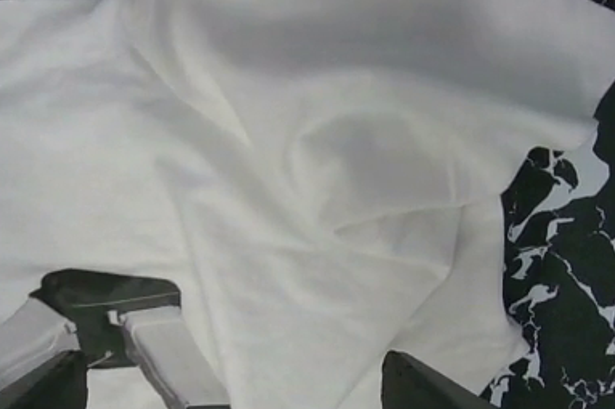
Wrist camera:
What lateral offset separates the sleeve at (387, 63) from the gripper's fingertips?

Roughly 0.061 m right.

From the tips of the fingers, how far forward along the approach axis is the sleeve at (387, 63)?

0.145 m ahead.

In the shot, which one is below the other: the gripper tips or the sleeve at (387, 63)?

In the shot, the gripper tips are below the sleeve at (387, 63).

